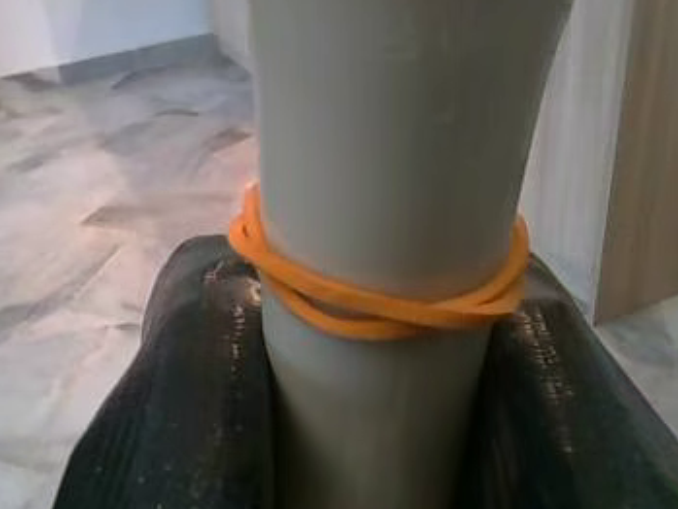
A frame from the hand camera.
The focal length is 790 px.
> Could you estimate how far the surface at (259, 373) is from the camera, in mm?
69 millimeters
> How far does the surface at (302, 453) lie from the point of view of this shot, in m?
0.074 meters
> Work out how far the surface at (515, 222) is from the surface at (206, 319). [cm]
2.8 centimeters
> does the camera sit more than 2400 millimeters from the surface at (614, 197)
no
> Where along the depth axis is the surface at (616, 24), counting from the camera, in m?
1.150 meters
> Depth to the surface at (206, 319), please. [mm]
71 millimeters
